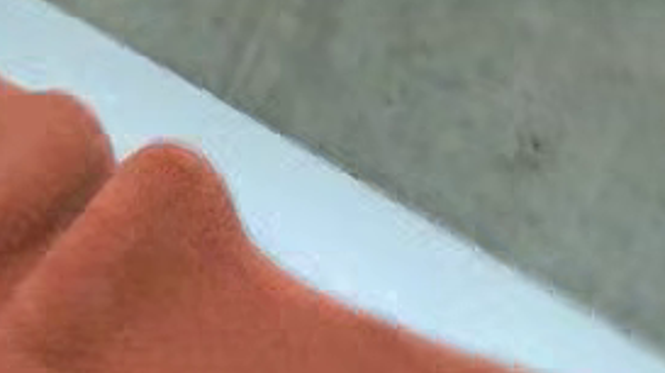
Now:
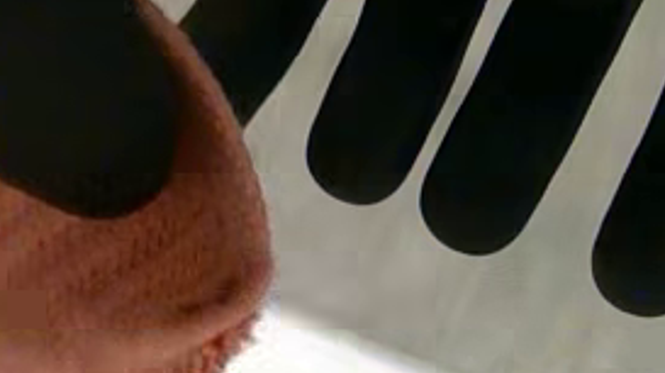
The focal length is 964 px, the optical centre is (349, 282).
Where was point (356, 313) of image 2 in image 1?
out of view
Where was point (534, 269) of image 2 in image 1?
out of view
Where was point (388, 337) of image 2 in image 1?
out of view
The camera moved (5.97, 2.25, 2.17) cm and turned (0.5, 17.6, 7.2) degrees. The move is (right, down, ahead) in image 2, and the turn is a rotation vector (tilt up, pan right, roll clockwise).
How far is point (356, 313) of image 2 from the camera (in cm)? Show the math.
In image 1: out of view, so can't triangulate
Depth by eye: about 63.4 cm
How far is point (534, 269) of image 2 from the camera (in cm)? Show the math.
In image 1: out of view, so can't triangulate
Depth by eye: about 62.7 cm
